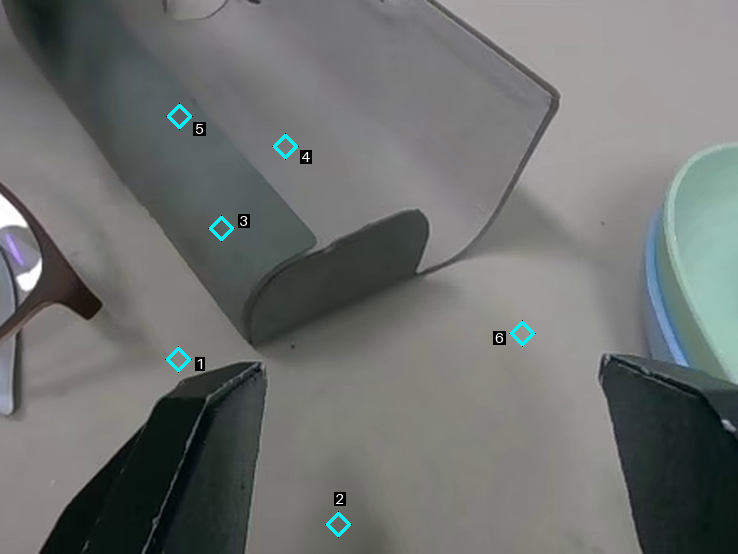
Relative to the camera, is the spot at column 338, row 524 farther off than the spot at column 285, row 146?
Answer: no
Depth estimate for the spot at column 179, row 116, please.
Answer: 6.5 inches
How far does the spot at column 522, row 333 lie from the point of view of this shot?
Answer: 7.4 inches
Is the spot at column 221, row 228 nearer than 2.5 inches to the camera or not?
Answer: no
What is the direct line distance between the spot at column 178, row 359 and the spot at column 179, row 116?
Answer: 2.4 inches
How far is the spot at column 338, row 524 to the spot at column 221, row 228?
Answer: 2.7 inches
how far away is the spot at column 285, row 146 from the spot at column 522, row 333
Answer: 3.8 inches
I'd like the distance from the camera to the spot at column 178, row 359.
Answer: 6.0 inches
